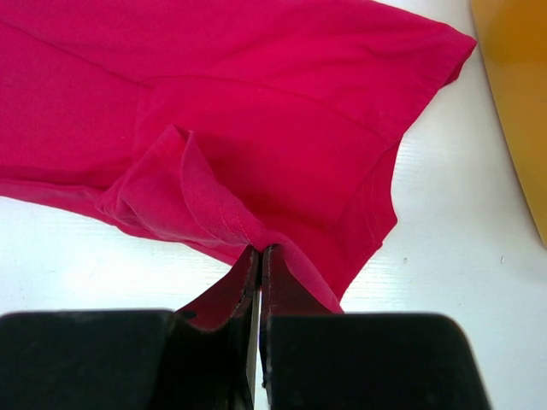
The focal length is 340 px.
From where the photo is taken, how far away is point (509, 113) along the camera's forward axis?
268 mm

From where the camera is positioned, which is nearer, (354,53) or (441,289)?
(354,53)

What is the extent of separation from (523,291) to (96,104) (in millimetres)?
422

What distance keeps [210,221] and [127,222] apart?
117mm

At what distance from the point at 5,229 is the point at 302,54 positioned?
0.982 ft

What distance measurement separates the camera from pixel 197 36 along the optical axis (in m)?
0.28

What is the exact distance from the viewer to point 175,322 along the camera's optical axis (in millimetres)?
36

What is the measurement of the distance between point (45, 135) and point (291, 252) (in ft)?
0.83

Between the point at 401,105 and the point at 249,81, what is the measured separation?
5.07 inches

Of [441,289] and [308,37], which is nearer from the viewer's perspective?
[308,37]

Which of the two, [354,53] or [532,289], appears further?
[532,289]

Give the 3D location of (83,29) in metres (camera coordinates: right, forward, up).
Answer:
(-0.158, 0.275, 0.147)

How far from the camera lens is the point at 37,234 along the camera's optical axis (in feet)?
0.97

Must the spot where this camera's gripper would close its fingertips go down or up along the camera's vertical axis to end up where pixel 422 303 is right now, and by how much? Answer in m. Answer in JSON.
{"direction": "down", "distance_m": 0.071}

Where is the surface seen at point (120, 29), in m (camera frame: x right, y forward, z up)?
(-0.129, 0.277, 0.148)

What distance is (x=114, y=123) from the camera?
0.947ft

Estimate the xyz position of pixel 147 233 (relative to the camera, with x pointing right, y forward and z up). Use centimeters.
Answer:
(-11.1, 29.4, -2.3)

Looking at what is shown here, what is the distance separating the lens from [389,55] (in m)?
0.27

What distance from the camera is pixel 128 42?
27.8 cm

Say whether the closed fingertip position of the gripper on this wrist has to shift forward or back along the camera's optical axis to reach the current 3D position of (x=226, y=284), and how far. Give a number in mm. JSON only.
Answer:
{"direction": "back", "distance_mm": 52}

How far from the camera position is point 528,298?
12.42 inches

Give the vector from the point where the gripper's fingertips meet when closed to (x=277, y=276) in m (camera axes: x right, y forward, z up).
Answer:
(0.006, -0.047, -0.002)

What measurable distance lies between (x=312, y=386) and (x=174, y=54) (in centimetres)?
30.3

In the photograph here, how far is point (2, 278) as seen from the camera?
11.77 inches

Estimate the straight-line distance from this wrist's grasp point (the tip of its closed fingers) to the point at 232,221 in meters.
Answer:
0.04
